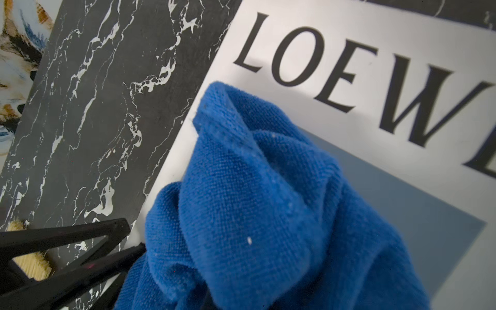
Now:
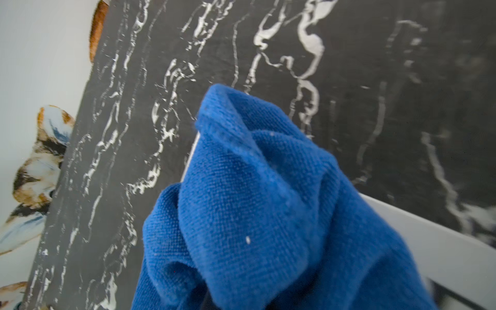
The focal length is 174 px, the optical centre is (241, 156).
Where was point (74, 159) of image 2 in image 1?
[56, 59]
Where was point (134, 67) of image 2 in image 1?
out of view
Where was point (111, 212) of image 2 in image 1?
[109, 115]
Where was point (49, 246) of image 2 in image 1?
[21, 158]
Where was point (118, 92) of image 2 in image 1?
out of view
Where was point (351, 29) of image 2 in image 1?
out of view
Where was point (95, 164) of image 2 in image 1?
[87, 64]
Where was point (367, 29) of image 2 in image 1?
out of view
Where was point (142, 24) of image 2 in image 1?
out of view
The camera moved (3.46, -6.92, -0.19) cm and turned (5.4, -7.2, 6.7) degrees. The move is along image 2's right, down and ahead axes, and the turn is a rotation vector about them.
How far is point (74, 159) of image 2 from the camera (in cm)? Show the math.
Match in image 1: (56, 59)
Lens distortion: small, but non-square pixels can throw off triangulation
Estimated depth ≈ 26.0 cm
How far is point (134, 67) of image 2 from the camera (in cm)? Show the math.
Match in image 1: out of view, so can't triangulate
Estimated depth ≈ 21.3 cm
